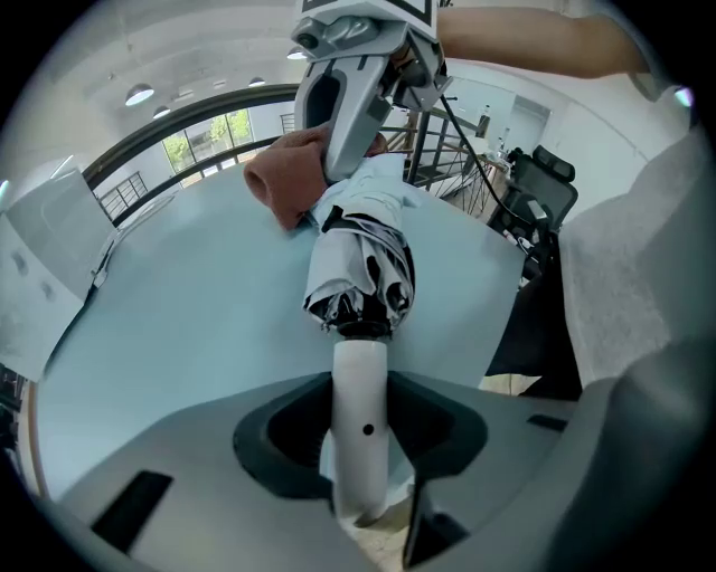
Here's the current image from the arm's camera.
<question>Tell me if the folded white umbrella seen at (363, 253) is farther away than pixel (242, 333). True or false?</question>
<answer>False</answer>
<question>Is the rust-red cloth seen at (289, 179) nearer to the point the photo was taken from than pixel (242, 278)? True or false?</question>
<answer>True</answer>
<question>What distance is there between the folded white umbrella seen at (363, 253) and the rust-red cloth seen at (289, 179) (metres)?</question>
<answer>Roughly 0.081 m.</answer>
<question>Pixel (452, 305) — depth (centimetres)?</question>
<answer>Close to 14.8 cm.</answer>
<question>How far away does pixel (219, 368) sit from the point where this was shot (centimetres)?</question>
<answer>10.0 cm, roughly.</answer>
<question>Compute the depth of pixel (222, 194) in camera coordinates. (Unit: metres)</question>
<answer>0.275 m or so.</answer>
